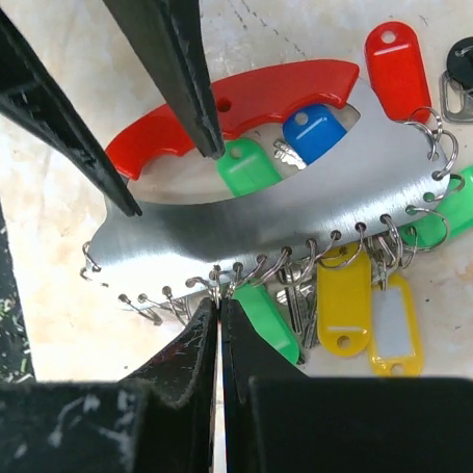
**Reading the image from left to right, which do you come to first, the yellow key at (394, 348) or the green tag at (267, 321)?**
the green tag

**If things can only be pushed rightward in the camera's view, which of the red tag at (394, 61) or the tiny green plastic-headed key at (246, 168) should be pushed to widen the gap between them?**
the red tag

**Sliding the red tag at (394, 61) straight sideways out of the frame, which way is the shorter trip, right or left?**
right

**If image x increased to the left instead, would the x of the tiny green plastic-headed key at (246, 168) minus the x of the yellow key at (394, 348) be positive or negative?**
positive

